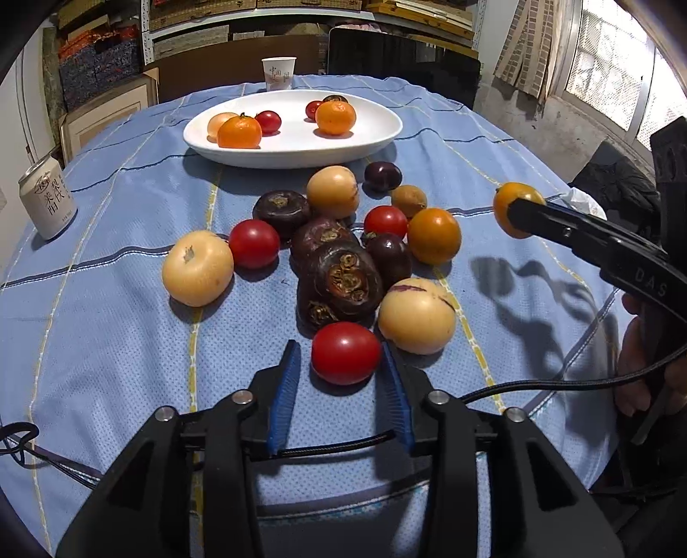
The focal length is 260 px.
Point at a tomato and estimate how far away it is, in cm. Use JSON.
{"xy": [347, 351], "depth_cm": 10.8}
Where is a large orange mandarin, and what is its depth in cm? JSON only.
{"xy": [335, 117], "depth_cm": 25.4}
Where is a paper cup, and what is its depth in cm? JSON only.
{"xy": [278, 68], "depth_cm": 39.6}
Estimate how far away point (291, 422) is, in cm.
10.8
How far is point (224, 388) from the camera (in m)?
0.114
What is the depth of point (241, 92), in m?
0.460
